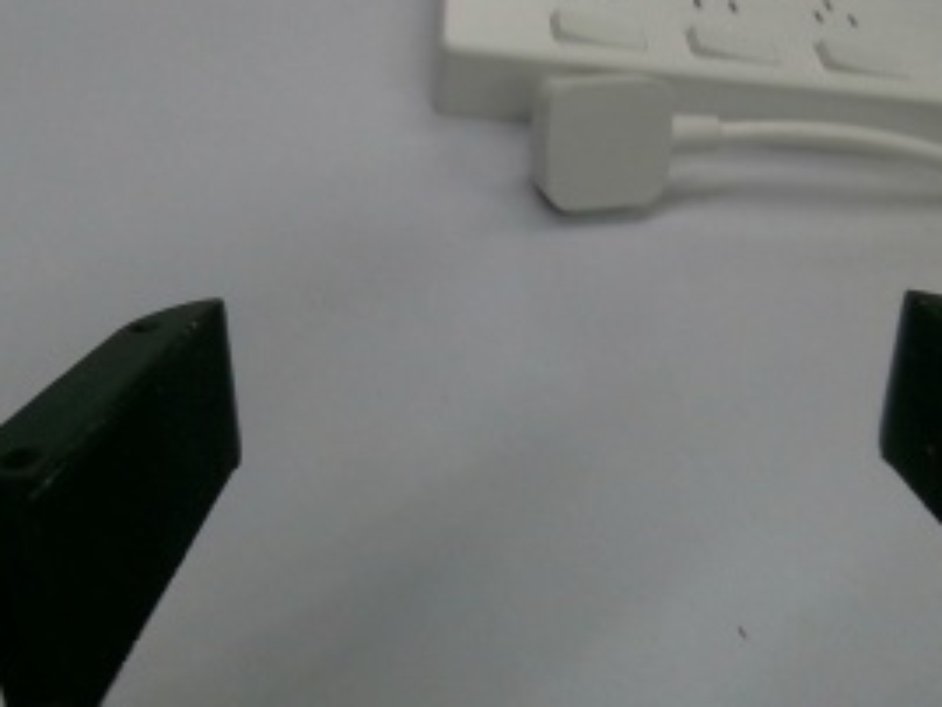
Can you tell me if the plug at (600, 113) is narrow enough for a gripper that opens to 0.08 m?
yep
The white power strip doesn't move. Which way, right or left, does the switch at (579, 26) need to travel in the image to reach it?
right
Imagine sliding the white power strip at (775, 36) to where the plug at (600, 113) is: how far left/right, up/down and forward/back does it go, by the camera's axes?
left by 0.066 m, then down by 0.037 m, then back by 0.048 m
